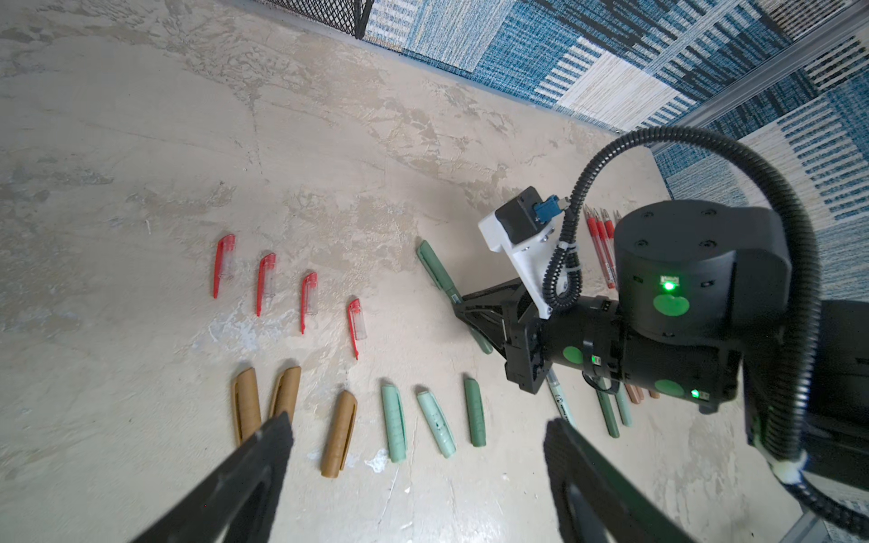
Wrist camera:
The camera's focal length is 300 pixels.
- the green pen at (427, 255) range from camera: 340 mm
- the green pen at (427, 255) offset from gripper (L/R): right by 14 mm
